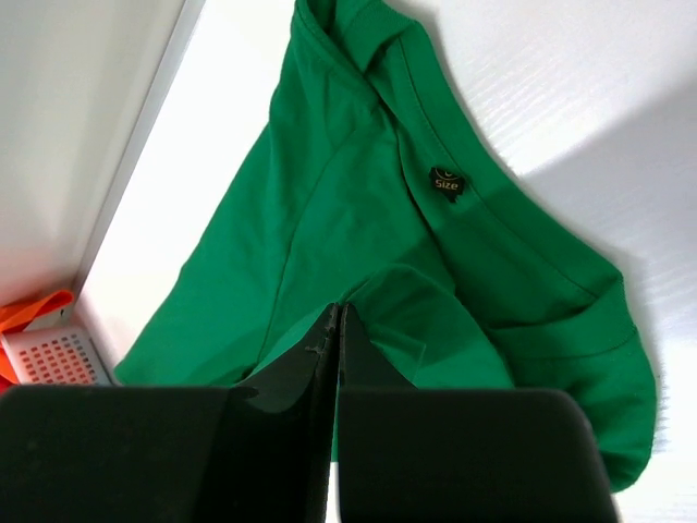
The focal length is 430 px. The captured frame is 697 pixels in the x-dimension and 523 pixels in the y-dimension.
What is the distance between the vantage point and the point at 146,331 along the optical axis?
48.1 cm

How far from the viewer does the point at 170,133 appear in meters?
0.343

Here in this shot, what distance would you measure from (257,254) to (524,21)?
212 millimetres

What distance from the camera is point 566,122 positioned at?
0.162 metres

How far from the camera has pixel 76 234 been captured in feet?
1.765

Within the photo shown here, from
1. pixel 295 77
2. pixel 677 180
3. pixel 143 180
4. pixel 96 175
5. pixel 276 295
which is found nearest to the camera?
pixel 677 180

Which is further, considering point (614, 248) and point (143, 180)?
point (143, 180)

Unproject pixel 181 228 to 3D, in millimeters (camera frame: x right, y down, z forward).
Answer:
(-156, -26, 375)

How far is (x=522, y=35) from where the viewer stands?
0.536 ft

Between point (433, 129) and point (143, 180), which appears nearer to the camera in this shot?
point (433, 129)

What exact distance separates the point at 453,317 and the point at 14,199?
0.439 metres

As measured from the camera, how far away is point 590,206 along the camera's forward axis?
0.165 meters

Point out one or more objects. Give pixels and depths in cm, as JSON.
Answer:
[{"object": "black size label", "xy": [445, 181], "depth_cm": 19.9}]

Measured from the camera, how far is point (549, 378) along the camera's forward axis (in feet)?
0.636

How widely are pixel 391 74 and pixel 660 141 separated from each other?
115 millimetres

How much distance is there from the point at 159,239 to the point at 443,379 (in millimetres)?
324

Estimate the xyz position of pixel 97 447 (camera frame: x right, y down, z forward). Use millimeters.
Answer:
(-19, 14, 31)

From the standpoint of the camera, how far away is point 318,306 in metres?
0.275
